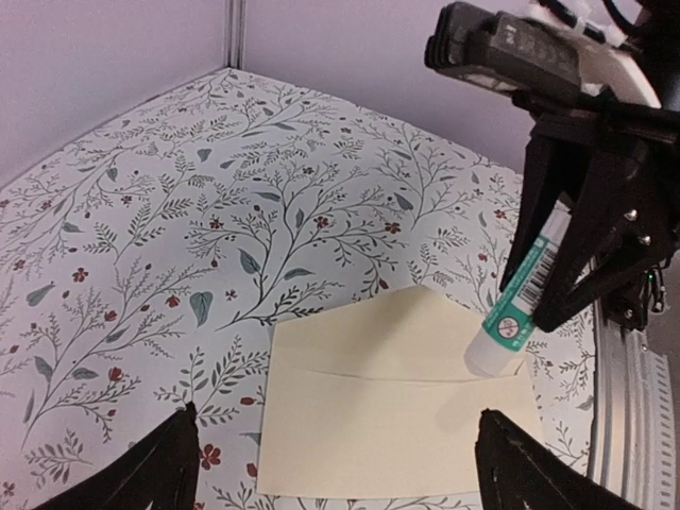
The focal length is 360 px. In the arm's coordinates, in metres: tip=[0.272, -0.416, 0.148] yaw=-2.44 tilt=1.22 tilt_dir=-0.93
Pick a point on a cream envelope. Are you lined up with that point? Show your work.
Cream envelope: pixel (374, 406)
Going straight down, the gripper lands at: (300, 488)
Offset right in the image ≈ 0.050 m
Offset up in the image ≈ 0.061 m
Image right, in the arm's axes = (cos(yaw), sin(yaw)) = (cos(-2.44), sin(-2.44)) = (-0.764, -0.645)
Image up, in the arm's axes = (-sin(yaw), cos(yaw)) = (0.645, -0.764)
Move = offset right * image right + offset up * image up = 0.050 * (-0.764, -0.645) + 0.061 * (0.645, -0.764) = (0.001, -0.079) m
New position = tip + move = (0.272, -0.416) + (0.001, -0.079) = (0.273, -0.495) m
Length of the move = sqrt(0.001^2 + (-0.079)^2) = 0.079 m
Lined up (within 0.02 m)? 0.079 >= 0.02, so no
